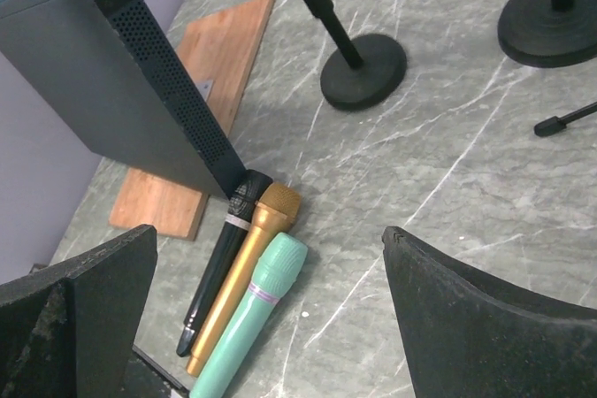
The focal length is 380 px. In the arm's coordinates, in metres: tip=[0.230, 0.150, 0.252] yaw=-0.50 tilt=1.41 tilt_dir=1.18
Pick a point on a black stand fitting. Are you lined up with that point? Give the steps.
Black stand fitting: at (569, 17)
Where the gripper would land if lowered straight down: (437, 322)
Offset right in the image ~ 0.171 m
Offset up in the image ~ 0.247 m
Image right, in the arm's axes = (cos(yaw), sin(yaw)) = (cos(-0.50), sin(-0.50)) = (0.878, -0.479)
Image up, in the arm's axes = (-sin(yaw), cos(yaw)) = (0.479, 0.878)
Move = offset right * image right + offset up * image up = 0.171 * (0.878, -0.479) + 0.247 * (0.479, 0.878) = (0.268, 0.135) m
Target = tip + move = (0.230, 0.150) + (0.268, 0.135) = (0.498, 0.285) m
Length of the move = sqrt(0.268**2 + 0.135**2) = 0.300 m
Lined up (within 0.02 m)? 0.300 >= 0.02, so no
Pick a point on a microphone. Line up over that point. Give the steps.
Microphone: at (256, 181)
Where the gripper would land if lowered straight down: (437, 322)
Offset right in the image ~ -0.170 m
Offset up in the image ~ 0.171 m
Image right, in the arm's axes = (cos(yaw), sin(yaw)) = (cos(-0.50), sin(-0.50)) = (0.878, -0.479)
Image up, in the arm's axes = (-sin(yaw), cos(yaw)) = (0.479, 0.878)
Move = offset right * image right + offset up * image up = -0.170 * (0.878, -0.479) + 0.171 * (0.479, 0.878) = (-0.067, 0.232) m
Target = tip + move = (0.230, 0.150) + (-0.067, 0.232) = (0.163, 0.382) m
Length of the move = sqrt((-0.067)**2 + 0.232**2) = 0.241 m
Lined up already (within 0.02 m)? 0.241 >= 0.02, so no
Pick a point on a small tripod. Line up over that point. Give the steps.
Small tripod: at (550, 126)
Where the gripper would land if lowered straight down: (437, 322)
Offset right in the image ~ 0.126 m
Offset up in the image ~ 0.145 m
Image right, in the arm's axes = (cos(yaw), sin(yaw)) = (cos(-0.50), sin(-0.50)) = (0.878, -0.479)
Image up, in the arm's axes = (-sin(yaw), cos(yaw)) = (0.479, 0.878)
Move = offset right * image right + offset up * image up = 0.126 * (0.878, -0.479) + 0.145 * (0.479, 0.878) = (0.180, 0.067) m
Target = tip + move = (0.230, 0.150) + (0.180, 0.067) = (0.410, 0.217) m
Length of the move = sqrt(0.180**2 + 0.067**2) = 0.192 m
Lined up already (within 0.02 m)? 0.192 >= 0.02, so no
